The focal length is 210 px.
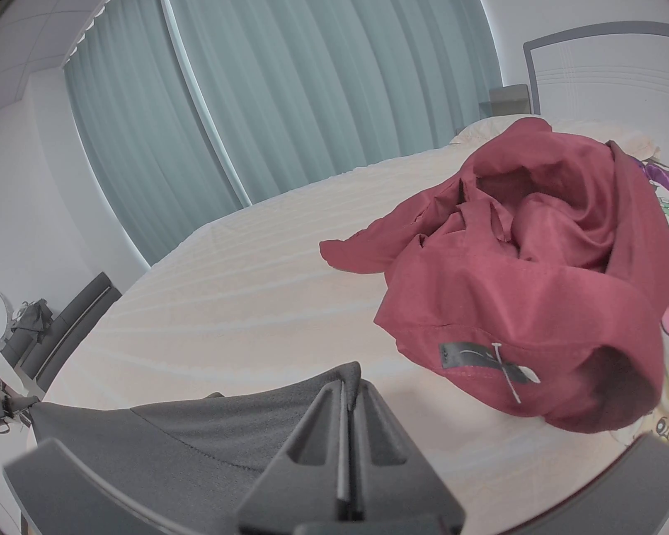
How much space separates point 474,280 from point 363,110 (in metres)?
1.359

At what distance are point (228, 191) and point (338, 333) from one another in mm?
1614

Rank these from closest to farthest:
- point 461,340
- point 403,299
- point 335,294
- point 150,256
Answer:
point 461,340 → point 403,299 → point 335,294 → point 150,256

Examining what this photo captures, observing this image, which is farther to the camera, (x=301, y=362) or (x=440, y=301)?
(x=301, y=362)

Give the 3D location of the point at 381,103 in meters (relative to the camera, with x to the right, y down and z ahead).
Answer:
(0.266, -0.950, 1.050)

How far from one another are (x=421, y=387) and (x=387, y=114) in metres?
1.388

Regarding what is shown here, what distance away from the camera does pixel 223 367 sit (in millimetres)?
216

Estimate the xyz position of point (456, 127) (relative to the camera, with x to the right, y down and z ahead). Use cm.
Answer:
(75.8, -88.7, 109.6)

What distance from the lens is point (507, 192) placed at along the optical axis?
0.178 meters

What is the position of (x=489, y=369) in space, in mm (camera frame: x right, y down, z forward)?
(80, 53, 90)

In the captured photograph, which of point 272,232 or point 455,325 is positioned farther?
point 272,232

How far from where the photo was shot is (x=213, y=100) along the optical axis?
109.7 centimetres

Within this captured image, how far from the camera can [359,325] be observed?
0.669 ft

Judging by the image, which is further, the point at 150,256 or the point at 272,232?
the point at 150,256

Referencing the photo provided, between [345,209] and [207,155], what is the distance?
142.9cm

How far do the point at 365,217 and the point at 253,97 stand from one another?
1.292 meters

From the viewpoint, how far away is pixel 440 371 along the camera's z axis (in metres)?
0.112

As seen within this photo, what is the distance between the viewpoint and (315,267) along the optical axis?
12.83 inches

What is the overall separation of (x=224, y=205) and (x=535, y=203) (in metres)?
1.777

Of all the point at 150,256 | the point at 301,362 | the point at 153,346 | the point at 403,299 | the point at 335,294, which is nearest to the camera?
the point at 403,299

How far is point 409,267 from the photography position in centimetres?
12.9

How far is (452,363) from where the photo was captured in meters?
0.105

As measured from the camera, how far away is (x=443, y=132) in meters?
1.113
